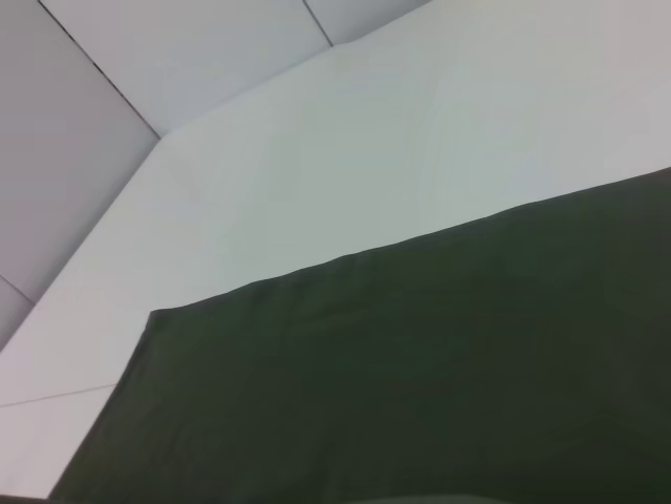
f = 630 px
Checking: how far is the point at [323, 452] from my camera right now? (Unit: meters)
I'd say 0.375m.
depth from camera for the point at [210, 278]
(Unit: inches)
The point at [210, 278] sits about 25.1in away.
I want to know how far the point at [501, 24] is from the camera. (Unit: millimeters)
Looks like 669mm.
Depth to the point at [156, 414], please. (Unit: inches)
The camera is 20.0in from the point at [156, 414].
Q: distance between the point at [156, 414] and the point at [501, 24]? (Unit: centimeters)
50.8cm
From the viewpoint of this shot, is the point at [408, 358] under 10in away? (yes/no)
No.
